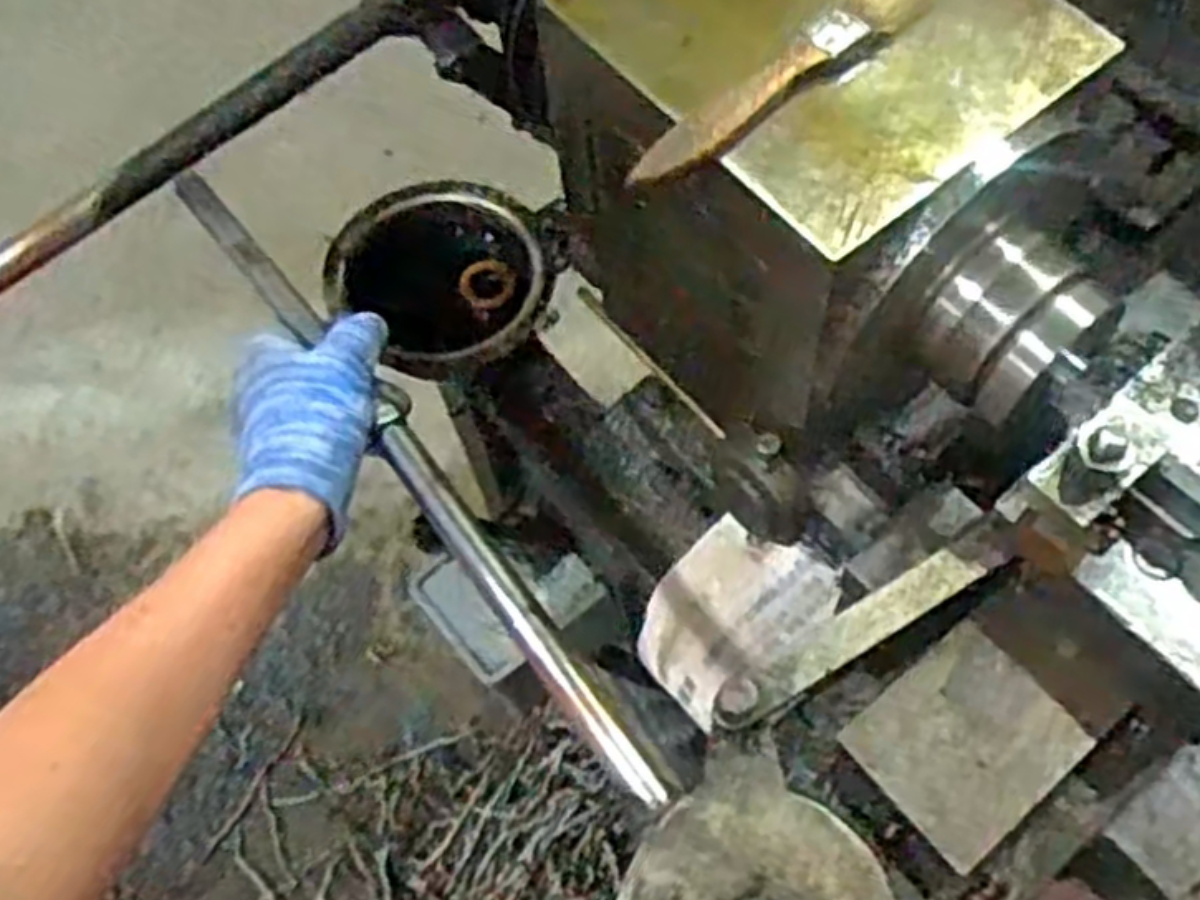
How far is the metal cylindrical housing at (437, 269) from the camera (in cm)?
70.9
